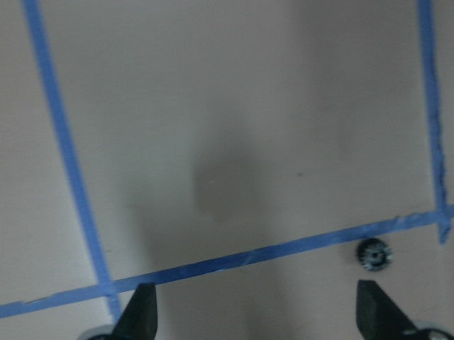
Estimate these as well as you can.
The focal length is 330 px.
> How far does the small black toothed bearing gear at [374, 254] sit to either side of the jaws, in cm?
Something like 9.0cm to the right.
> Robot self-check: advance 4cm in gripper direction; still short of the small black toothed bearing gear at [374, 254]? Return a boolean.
True
